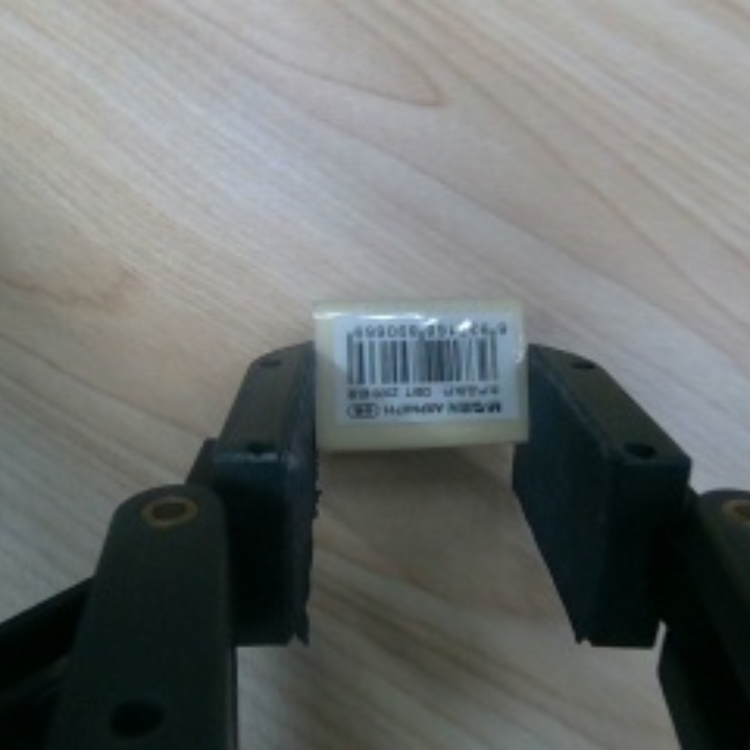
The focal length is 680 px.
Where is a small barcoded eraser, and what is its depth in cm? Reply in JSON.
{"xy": [420, 360], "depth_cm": 10.8}
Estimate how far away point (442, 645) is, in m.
0.11
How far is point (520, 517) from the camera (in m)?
0.11
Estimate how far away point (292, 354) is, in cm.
9.2
